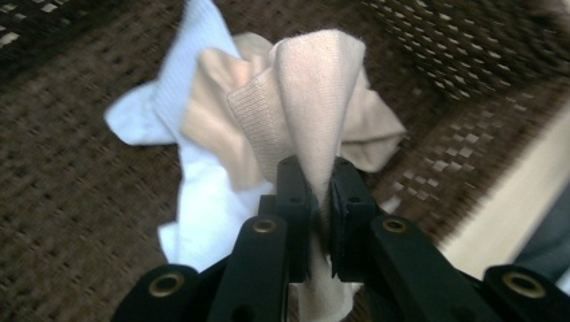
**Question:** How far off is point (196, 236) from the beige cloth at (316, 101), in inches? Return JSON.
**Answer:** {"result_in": 6.0}

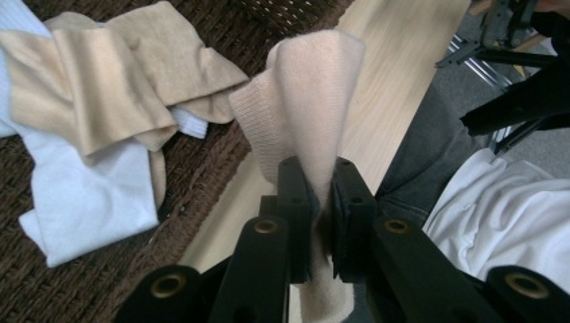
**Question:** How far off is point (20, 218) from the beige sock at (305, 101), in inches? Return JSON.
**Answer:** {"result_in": 9.5}

